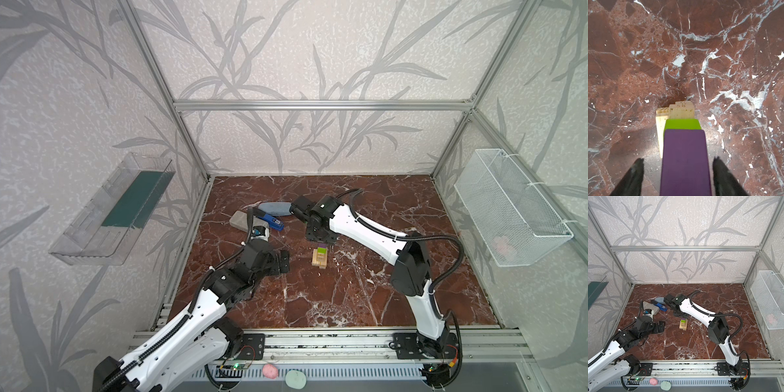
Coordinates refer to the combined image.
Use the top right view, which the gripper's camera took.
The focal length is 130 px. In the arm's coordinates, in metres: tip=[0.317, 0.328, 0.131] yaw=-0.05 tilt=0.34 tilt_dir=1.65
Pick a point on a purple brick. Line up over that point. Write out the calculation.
Purple brick: pixel (684, 170)
Where the gripper would land: (675, 164)
Offset right in the picture: about 0.007 m
Offset up in the picture: about 0.006 m (measured parallel to the ground, though from here the point appears below the landing spot)
Picture right, in the arm's axes = (cos(yaw), sin(yaw)) = (cos(-0.05), sin(-0.05)) = (0.999, -0.050)
Picture up, in the arm's axes = (-sin(yaw), cos(yaw)) = (0.050, 0.999)
Move = offset right * picture right + offset up * picture up = 0.007 * (0.999, -0.050) + 0.006 * (0.050, 0.999) = (0.007, 0.006) m
Target = tip + move = (0.317, 0.328) + (0.007, 0.006) = (0.324, 0.334) m
Distance to move = sqrt(0.007^2 + 0.006^2) = 0.009 m
Lined up before moving (within 0.02 m)? 0.009 < 0.02, so yes
